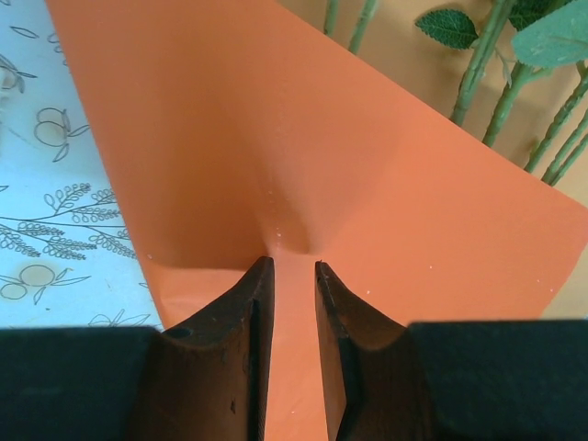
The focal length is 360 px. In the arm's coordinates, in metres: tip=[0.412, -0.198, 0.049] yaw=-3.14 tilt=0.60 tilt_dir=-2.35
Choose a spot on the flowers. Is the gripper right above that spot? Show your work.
Flowers: pixel (450, 28)
Where the gripper would land: (273, 242)
Error right in the image ≈ 0.091 m
Error up in the image ≈ 0.090 m
Image right, in the arm's axes = (cos(yaw), sin(yaw)) = (cos(-3.14), sin(-3.14)) = (-1.000, -0.002)
Image up, in the arm's axes = (-sin(yaw), cos(yaw)) = (0.002, -1.000)
Move = error right · image right + error up · image up = 0.091 · (-1.000, -0.002) + 0.090 · (0.002, -1.000) = (-0.091, -0.090) m
Target = tip + move = (0.412, -0.198) + (-0.091, -0.090) = (0.321, -0.288) m
Length of the move = √((-0.091)² + (-0.090)²) = 0.128 m
Lined up (within 0.02 m)? 0.128 ≥ 0.02, so no
